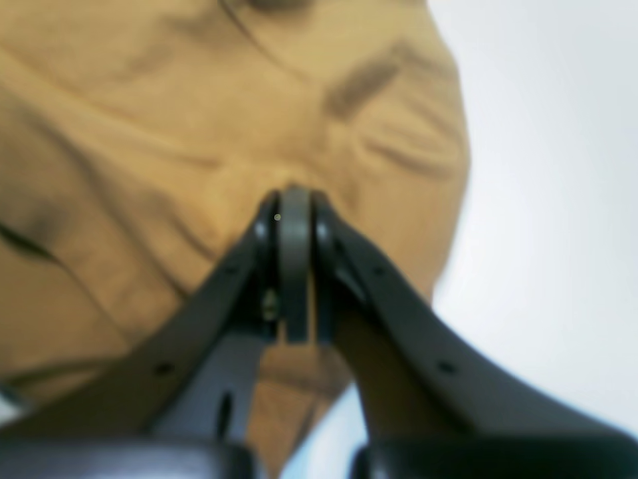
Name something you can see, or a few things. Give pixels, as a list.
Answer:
- T-shirt [142,132]

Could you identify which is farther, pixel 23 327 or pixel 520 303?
pixel 520 303

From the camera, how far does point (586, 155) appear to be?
0.791ft

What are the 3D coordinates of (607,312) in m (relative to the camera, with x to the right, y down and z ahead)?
(0.169, 0.043, 0.219)

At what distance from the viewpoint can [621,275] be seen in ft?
0.736

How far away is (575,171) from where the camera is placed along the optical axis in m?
0.237

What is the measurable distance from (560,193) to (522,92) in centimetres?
7.2

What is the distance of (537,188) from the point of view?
23.1cm

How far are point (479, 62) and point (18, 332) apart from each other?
0.298 metres

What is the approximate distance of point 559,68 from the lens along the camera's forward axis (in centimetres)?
25.6

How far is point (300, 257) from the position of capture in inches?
3.72

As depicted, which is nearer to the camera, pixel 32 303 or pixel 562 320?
pixel 32 303

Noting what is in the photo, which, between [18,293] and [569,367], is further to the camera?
[569,367]

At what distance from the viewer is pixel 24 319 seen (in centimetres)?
15.1

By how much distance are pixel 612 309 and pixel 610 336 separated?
16 millimetres

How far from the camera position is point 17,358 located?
0.488ft

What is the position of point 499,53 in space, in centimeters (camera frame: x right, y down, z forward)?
(12.1, -12.5, 24.9)

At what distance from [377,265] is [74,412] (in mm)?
62
